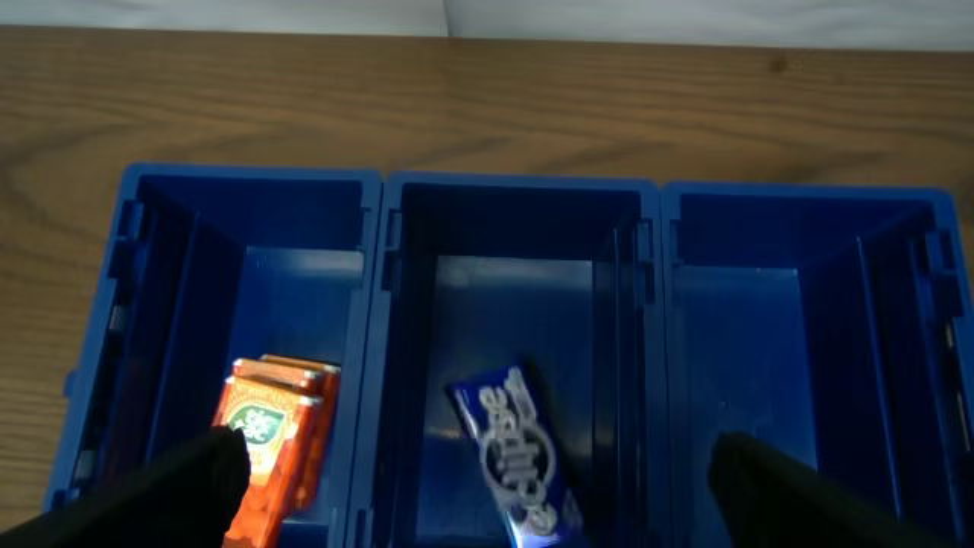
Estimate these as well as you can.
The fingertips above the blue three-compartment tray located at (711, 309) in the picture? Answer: No.
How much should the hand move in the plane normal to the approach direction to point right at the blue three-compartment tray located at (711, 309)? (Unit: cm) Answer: The alignment correction needed for the blue three-compartment tray located at (711, 309) in the end effector's frame is 10.7 cm to the right and 5.4 cm down.
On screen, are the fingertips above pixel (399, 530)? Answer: Yes.
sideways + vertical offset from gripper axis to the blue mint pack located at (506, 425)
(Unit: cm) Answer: To center the blue mint pack located at (506, 425) on the tool axis, the gripper moves 0.7 cm to the right and 7.8 cm down.
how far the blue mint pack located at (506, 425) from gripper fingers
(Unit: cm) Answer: From the end effector fingertips to the blue mint pack located at (506, 425) it is 11.2 cm.
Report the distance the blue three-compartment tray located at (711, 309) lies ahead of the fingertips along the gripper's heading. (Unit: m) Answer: For the fingertips to be even with the blue three-compartment tray located at (711, 309), the arm must advance 0.134 m.
